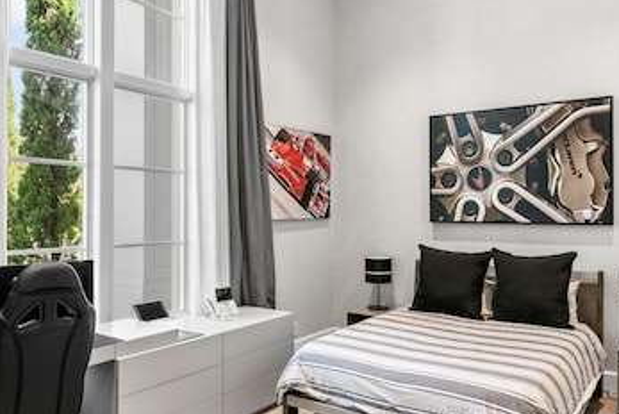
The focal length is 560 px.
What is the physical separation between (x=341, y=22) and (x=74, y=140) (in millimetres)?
3016

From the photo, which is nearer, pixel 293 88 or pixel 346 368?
pixel 346 368

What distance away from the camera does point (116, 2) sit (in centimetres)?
346

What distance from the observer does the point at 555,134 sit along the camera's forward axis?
13.6 ft

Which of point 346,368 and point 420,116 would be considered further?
point 420,116

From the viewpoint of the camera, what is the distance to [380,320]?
3.90 metres

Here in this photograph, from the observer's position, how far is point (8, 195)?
9.29 feet

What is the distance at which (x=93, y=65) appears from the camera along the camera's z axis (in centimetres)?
325

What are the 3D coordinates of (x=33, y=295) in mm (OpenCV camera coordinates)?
(-1055, 336, 2099)

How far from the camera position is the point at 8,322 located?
2.04 m

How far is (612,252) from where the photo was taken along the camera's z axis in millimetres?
3993

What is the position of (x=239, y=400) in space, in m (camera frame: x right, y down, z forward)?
(-0.44, 1.20, 3.45)

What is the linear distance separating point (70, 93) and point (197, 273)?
1.43m

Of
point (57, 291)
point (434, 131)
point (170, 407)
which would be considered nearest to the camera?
point (57, 291)

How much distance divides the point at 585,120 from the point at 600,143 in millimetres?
196

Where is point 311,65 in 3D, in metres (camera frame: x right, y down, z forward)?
(0.01, -1.28, 5.01)

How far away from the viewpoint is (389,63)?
16.4ft

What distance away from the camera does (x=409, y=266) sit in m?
4.89

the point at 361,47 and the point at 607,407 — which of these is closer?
the point at 607,407

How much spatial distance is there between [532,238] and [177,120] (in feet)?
9.21

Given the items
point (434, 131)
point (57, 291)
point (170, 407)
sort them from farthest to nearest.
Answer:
point (434, 131) > point (170, 407) > point (57, 291)

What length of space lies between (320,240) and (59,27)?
2.84 metres

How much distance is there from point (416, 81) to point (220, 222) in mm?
2199
